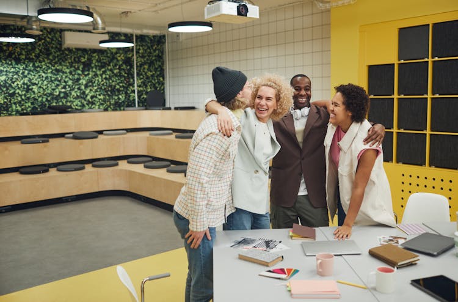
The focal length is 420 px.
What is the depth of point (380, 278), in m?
1.652
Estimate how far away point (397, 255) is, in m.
1.950
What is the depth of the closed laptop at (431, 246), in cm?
212.3
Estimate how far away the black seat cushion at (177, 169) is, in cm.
647.3
